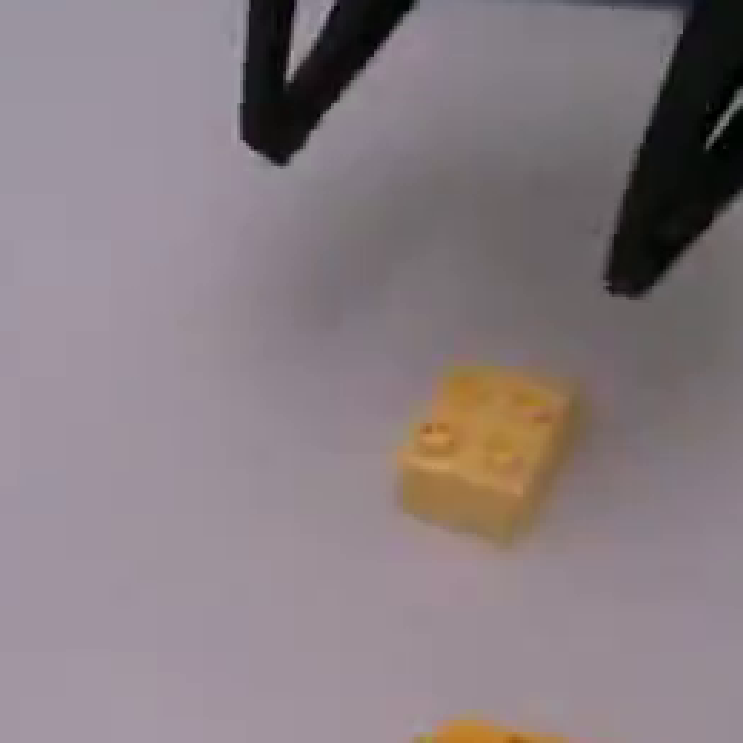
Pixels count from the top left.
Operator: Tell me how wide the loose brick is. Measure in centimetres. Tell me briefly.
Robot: The loose brick: about 3.5 cm.
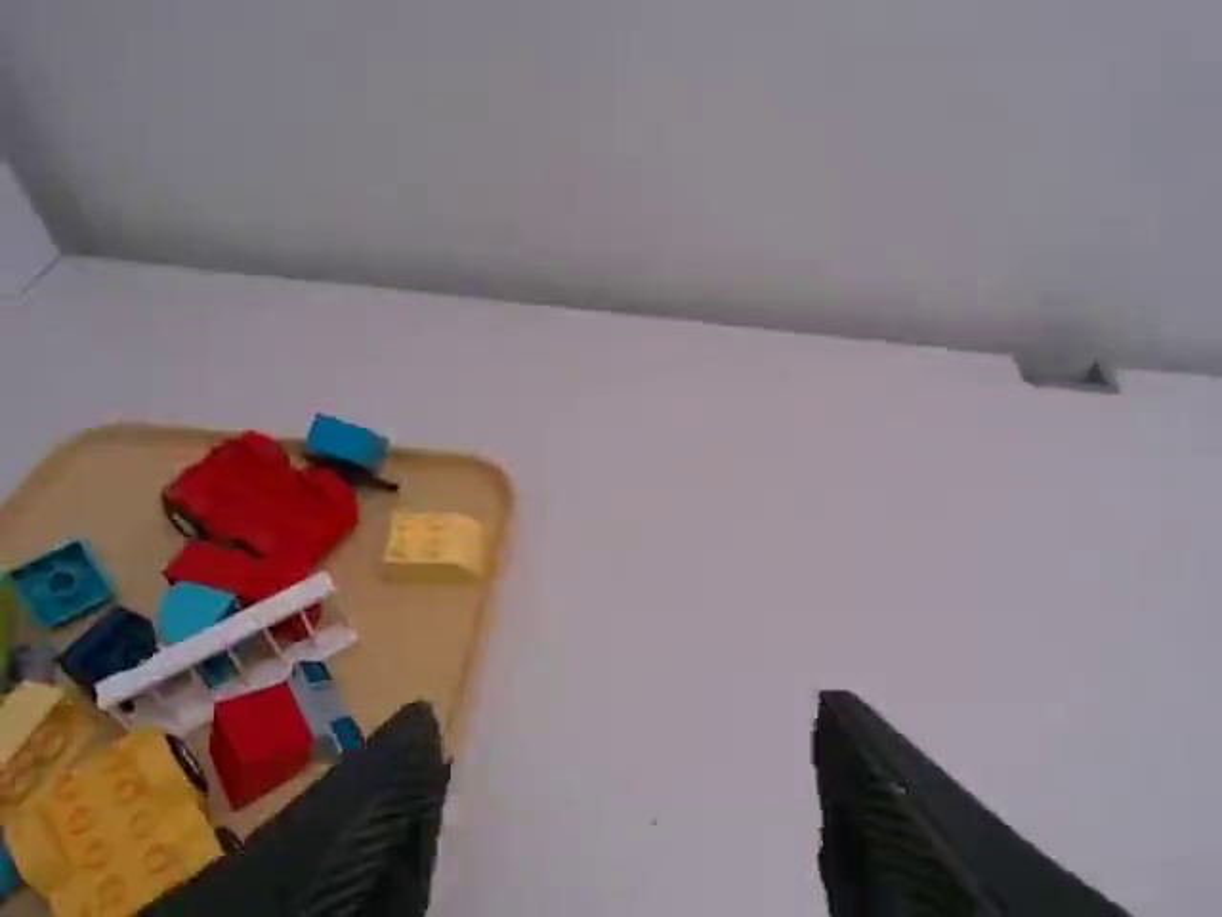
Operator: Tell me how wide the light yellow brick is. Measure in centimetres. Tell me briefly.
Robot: The light yellow brick: about 3.4 cm.
